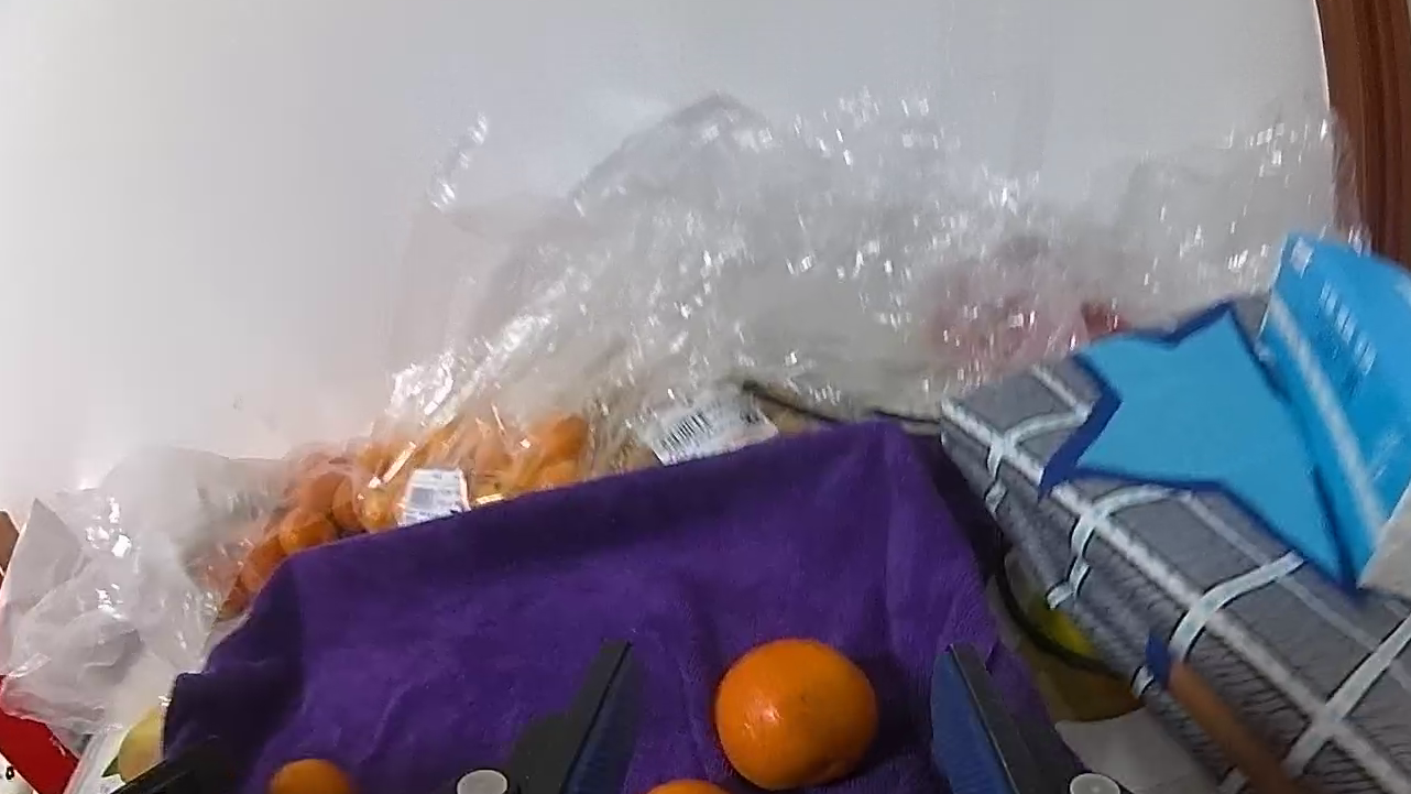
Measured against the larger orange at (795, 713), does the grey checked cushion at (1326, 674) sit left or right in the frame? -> Right
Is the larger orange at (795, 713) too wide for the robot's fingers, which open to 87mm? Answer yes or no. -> No
